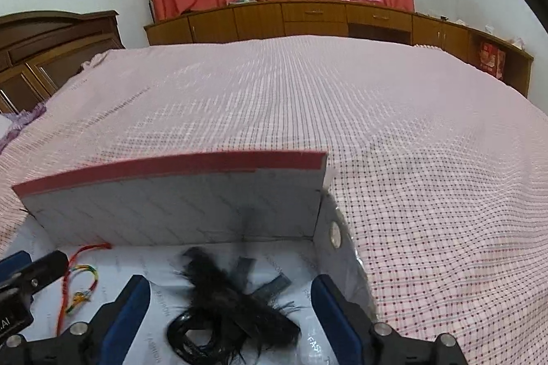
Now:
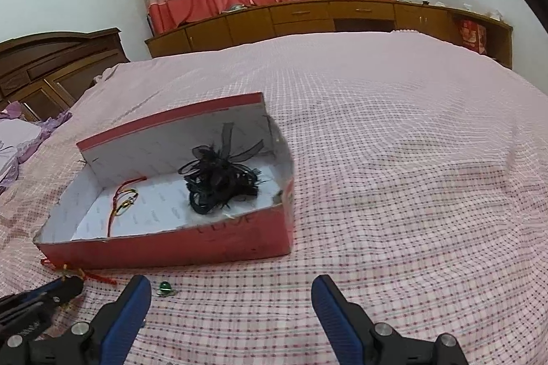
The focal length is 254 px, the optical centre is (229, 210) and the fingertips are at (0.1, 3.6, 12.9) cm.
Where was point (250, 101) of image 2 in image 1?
[298, 165]
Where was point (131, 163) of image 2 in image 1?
[90, 223]
